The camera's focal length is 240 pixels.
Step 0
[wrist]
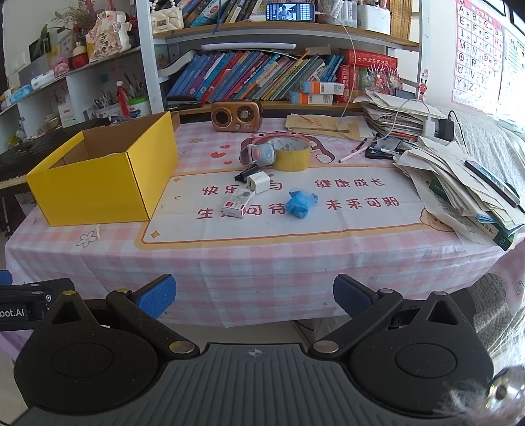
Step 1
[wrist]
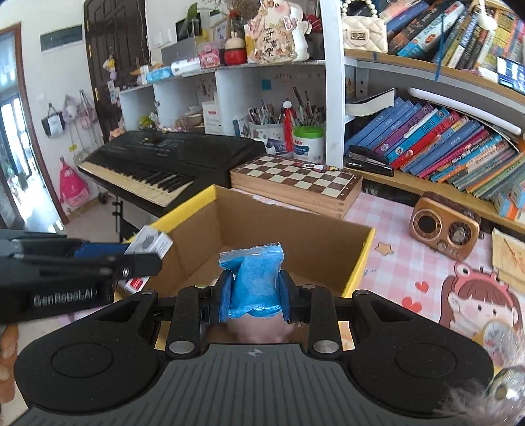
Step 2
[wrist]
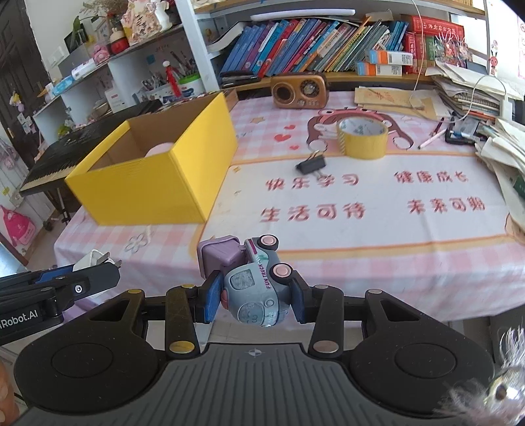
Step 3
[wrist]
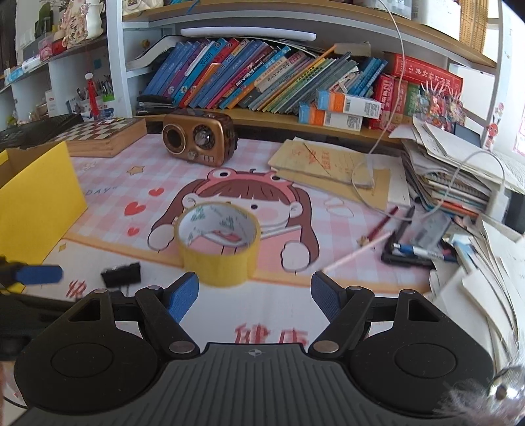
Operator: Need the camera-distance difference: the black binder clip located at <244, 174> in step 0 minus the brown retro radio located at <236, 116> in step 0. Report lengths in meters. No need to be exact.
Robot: That's about -0.19 m.
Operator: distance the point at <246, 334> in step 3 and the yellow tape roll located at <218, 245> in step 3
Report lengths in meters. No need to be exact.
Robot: Approximately 0.11 m.
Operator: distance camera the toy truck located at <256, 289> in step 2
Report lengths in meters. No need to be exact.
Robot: Somewhere near 0.12 m.
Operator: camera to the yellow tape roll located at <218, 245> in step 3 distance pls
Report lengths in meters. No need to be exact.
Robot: Maybe 0.27 m.
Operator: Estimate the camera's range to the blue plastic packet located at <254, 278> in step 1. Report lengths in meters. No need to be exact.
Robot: 0.13 m or so.
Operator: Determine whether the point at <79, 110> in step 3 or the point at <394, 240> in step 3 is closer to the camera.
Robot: The point at <394, 240> in step 3 sits closer.
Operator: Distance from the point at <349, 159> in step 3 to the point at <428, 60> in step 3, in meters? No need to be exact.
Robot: Close to 0.50 m.
